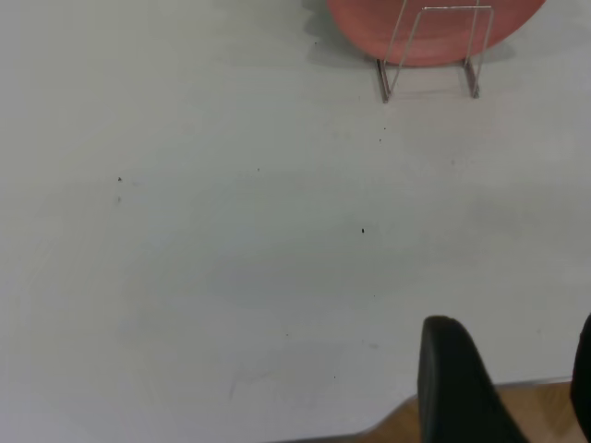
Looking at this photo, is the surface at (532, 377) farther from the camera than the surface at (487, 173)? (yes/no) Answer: No.
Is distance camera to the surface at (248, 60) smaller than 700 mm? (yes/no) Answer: Yes.
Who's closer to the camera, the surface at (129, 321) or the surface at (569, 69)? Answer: The surface at (129, 321) is nearer the lens.
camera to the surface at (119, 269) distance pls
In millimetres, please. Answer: It's roughly 457 mm from the lens.
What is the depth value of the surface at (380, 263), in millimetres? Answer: That's 459 mm.
